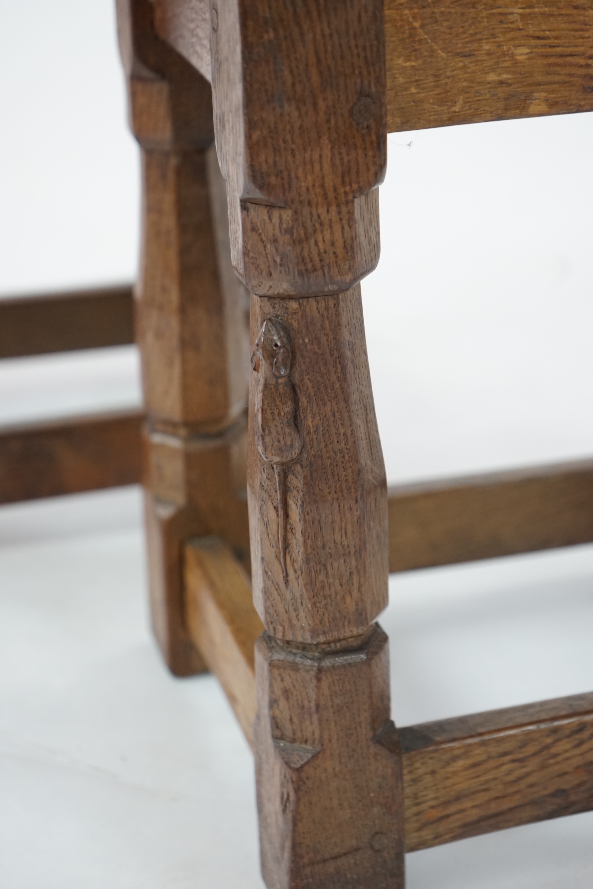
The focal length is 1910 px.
Query: Looking at the picture, what's the actual width of the carved mouse, in cm? Digits only.
Result: 1.5
Query: Let me know the depth of the carved mouse. I need it in cm. Digits only.
Result: 69.6
